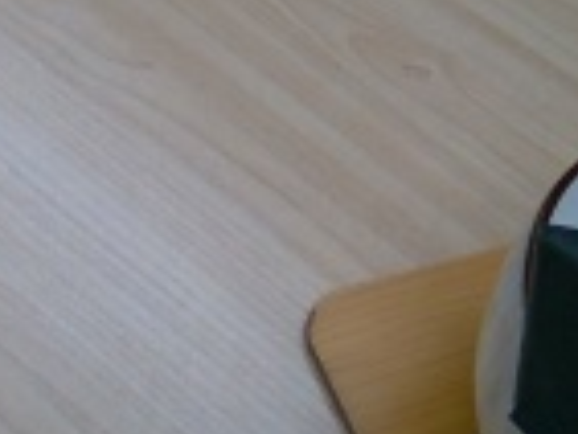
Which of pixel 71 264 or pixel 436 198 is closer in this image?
pixel 71 264

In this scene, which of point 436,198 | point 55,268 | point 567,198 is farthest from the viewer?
point 436,198

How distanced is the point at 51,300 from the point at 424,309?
94mm

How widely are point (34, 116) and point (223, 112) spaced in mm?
54

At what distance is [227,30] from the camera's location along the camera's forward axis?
0.918 ft

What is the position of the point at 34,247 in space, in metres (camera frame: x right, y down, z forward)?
(-0.064, 0.008, 0.219)

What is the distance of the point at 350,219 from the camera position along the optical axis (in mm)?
249

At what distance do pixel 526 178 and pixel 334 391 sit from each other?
0.098 metres

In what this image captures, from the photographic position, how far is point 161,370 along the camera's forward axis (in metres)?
0.209

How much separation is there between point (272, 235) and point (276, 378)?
0.041 meters

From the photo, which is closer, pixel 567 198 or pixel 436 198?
pixel 567 198

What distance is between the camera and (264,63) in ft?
0.904

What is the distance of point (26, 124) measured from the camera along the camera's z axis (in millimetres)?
240

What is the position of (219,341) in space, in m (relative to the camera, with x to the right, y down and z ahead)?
(-0.018, 0.030, 0.217)

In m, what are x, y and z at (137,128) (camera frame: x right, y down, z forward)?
(-0.043, -0.025, 0.249)

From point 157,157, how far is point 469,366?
3.84 inches

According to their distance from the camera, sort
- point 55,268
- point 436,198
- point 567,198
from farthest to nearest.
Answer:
point 436,198 → point 55,268 → point 567,198

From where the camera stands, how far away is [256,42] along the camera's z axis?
0.279m

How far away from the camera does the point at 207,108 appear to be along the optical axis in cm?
25.9

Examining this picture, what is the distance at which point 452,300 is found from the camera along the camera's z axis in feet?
0.778

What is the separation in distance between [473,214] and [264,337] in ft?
0.248

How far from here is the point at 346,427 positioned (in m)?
0.213

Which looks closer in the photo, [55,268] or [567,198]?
[567,198]
